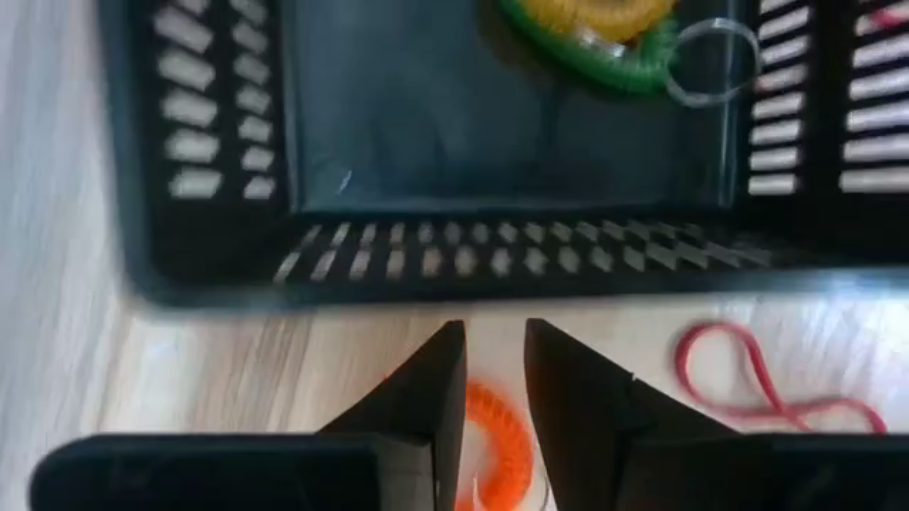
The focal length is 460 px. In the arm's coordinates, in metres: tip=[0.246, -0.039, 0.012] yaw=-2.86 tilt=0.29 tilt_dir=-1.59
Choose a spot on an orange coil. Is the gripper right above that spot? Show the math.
Orange coil: pixel (493, 413)
Spot straight below the gripper: (484, 318)
Gap right in the picture ≈ 0.003 m
Gap up in the picture ≈ -0.030 m
Picture right, in the arm's axes = (cos(yaw), sin(yaw)) = (cos(-2.86), sin(-2.86)) = (-0.961, -0.278)
Picture up, in the arm's axes = (-sin(yaw), cos(yaw)) = (0.278, -0.961)
Move = gap right × picture right + gap up × picture up = 0.003 × (-0.961, -0.278) + (-0.030) × (0.278, -0.961) = (-0.011, 0.028) m
Goal = tip + move = (0.246, -0.039) + (-0.011, 0.028) = (0.235, -0.011) m
Distance to move = √((-0.011)² + 0.028²) = 0.030 m
Lined up (within 0.02 m)? 0.030 ≥ 0.02, so no
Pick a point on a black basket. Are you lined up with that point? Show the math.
Black basket: pixel (371, 158)
Spot straight below the gripper: (484, 318)
Gap right in the picture ≈ -0.032 m
Gap up in the picture ≈ 0.046 m
Picture right, in the arm's axes = (cos(yaw), sin(yaw)) = (cos(-2.86), sin(-2.86)) = (-0.961, -0.278)
Picture up, in the arm's axes = (-sin(yaw), cos(yaw)) = (0.278, -0.961)
Move = gap right × picture right + gap up × picture up = -0.032 × (-0.961, -0.278) + 0.046 × (0.278, -0.961) = (0.044, -0.035) m
Goal = tip + move = (0.246, -0.039) + (0.044, -0.035) = (0.290, -0.074) m
Distance to move = √(0.044² + (-0.035)²) = 0.056 m
Lined up (within 0.02 m)? 0.056 ≥ 0.02, so no
